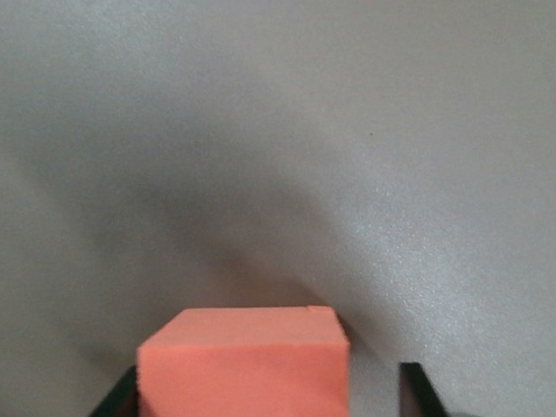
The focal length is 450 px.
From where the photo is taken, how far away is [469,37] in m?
0.186

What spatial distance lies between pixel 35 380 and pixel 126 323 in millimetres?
45

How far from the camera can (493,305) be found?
18.2cm

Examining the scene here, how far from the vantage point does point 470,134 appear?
7.28 inches

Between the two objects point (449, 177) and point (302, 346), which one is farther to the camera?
point (449, 177)

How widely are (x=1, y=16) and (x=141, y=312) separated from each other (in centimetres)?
14.0

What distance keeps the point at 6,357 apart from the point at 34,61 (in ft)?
0.413

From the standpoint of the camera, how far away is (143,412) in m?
0.132

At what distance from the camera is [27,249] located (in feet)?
0.643

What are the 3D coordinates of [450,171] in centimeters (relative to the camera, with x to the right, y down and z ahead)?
(7.2, -1.5, 18.5)

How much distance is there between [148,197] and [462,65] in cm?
14.4

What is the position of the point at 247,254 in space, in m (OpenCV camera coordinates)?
(-0.012, 0.019, 0.190)

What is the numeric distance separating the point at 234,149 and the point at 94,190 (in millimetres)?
62

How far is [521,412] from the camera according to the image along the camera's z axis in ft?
0.591

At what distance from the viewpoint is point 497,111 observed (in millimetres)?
184

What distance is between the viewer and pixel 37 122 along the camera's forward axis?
0.648 ft

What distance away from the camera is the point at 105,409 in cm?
12.4

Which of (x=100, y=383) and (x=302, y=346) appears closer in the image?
(x=302, y=346)

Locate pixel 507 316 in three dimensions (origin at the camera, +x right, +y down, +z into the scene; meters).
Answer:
(0.096, 0.045, 0.182)

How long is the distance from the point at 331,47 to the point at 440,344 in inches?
5.23
